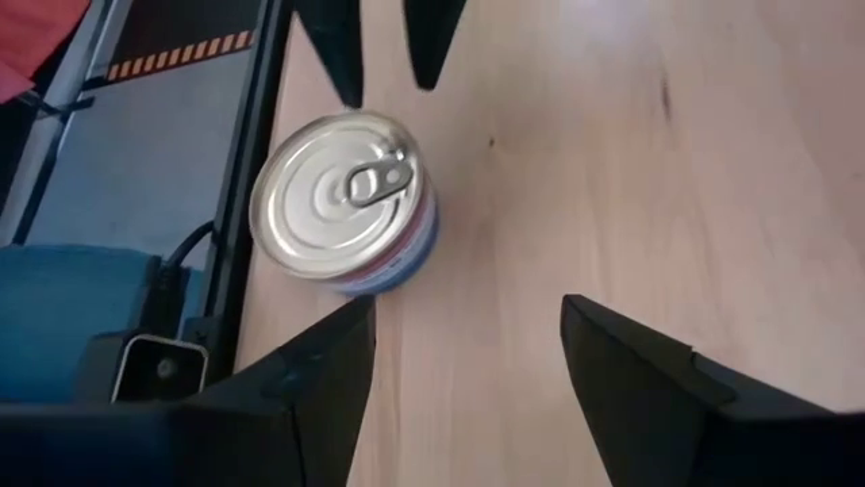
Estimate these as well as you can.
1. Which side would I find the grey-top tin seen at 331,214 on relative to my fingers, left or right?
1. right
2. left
2.
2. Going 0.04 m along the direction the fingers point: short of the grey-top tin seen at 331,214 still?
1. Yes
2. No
1.
